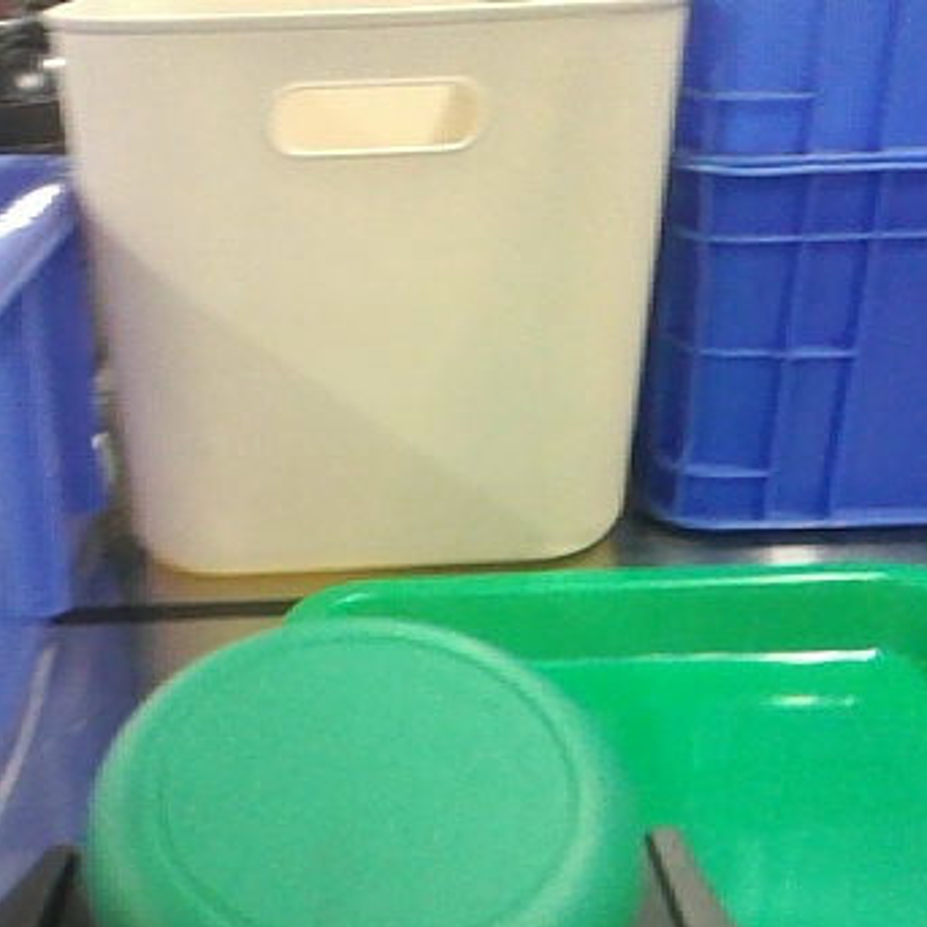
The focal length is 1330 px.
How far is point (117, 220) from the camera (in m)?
0.520
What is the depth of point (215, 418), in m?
0.554
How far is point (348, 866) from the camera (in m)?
0.082
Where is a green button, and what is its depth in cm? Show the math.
Position in the image: (364, 868)
Opposite edges: (90, 849), (638, 849)
Span in pixels = 638 - 90 = 548 px
Real span ≈ 3.5 cm
Depth = focal length * real span / span in pixels = 1330 * 3.5 / 548 = 8.5 cm
